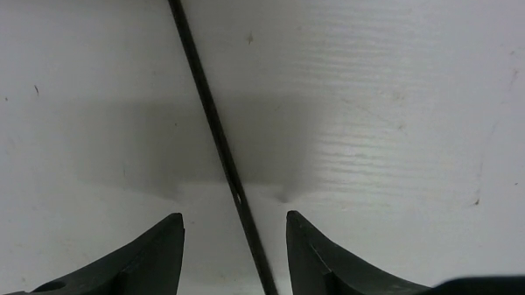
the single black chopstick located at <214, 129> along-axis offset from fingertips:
25 millimetres
